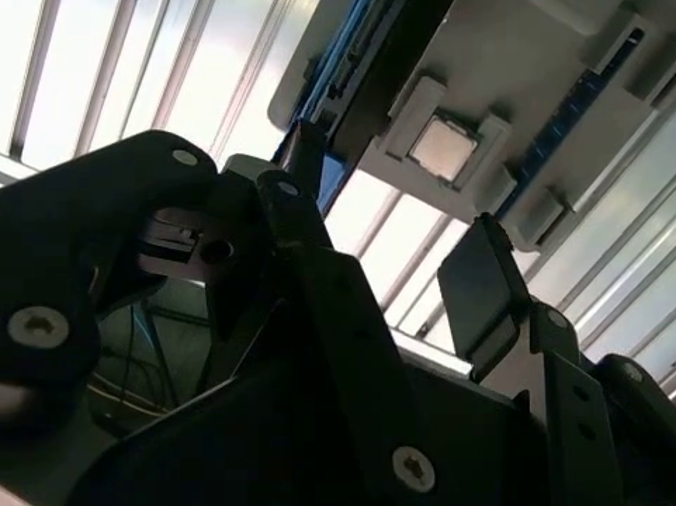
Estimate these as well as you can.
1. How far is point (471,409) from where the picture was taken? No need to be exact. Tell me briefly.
89 mm from the camera.
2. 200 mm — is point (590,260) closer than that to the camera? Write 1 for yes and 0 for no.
0
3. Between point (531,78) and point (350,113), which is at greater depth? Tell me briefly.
My answer is point (531,78).
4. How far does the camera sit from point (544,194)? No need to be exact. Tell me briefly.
That's 362 mm.
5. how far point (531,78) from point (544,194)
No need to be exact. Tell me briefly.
Around 79 mm, point to point.
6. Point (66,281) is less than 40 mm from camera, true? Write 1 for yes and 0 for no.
0
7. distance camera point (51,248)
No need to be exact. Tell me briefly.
It's 74 mm away.
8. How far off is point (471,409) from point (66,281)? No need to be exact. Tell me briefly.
Just about 62 mm.
